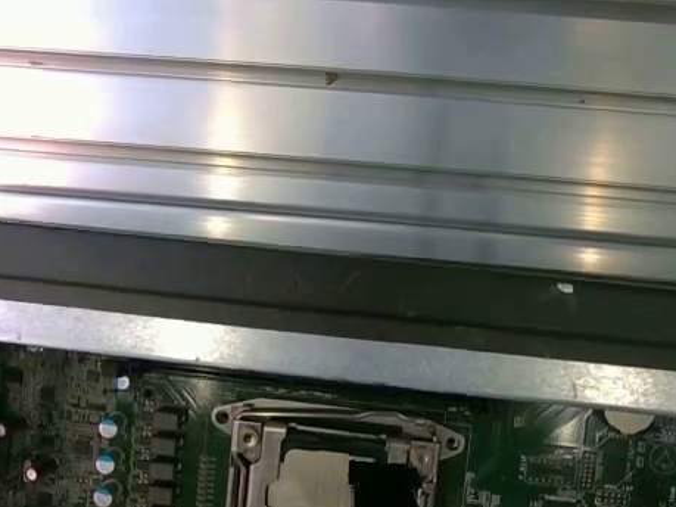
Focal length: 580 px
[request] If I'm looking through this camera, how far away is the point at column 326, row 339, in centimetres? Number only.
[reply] 8.7
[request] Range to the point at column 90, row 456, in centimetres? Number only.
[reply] 24.7
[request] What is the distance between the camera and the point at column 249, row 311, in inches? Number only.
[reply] 3.5
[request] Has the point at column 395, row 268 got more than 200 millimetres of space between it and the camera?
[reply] No.
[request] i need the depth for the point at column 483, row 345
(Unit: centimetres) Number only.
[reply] 8.6
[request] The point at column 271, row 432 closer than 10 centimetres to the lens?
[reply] No.
